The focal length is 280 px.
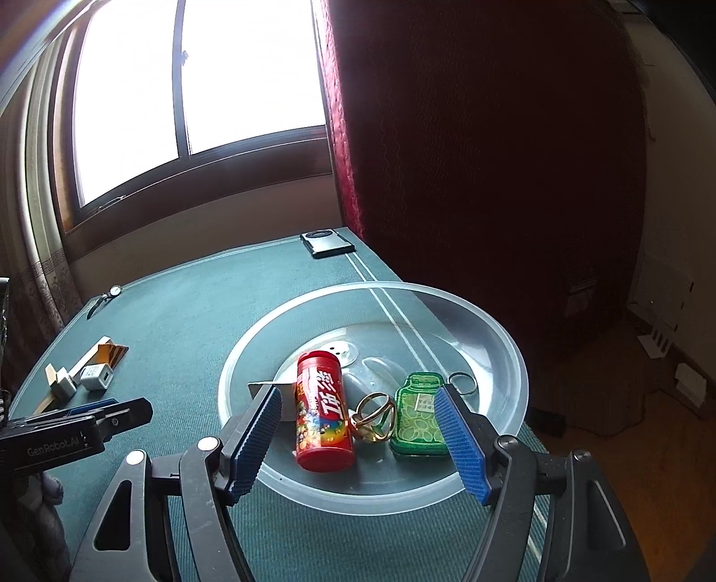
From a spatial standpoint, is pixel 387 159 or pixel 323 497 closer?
pixel 323 497

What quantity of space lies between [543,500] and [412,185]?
0.557m

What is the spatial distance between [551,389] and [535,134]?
94.1 centimetres

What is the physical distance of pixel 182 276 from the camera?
48.4 cm

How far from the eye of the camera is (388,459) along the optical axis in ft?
0.516

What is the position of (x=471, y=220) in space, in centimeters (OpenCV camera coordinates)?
(26.5, -22.2, 58.8)

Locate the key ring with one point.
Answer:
[460,383]

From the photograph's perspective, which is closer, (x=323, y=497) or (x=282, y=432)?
(x=323, y=497)

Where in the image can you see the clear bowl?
(501, 331)

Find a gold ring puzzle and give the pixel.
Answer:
[374,417]

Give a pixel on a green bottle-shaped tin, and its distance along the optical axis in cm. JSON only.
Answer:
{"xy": [419, 416], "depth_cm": 16.3}

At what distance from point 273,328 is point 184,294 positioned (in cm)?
27.0

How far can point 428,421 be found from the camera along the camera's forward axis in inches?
6.25

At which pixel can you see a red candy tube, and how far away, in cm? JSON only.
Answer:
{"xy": [323, 413], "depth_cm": 16.0}

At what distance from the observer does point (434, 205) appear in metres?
0.549

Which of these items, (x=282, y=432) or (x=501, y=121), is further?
(x=501, y=121)

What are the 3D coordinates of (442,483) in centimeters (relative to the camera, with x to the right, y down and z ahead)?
(4.0, 8.1, 11.1)

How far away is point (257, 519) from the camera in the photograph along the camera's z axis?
0.124m

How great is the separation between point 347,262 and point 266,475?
0.363 meters

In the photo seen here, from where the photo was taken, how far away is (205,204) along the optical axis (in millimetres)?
655

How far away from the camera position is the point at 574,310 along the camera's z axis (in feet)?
2.879

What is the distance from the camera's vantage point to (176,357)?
26.1 centimetres
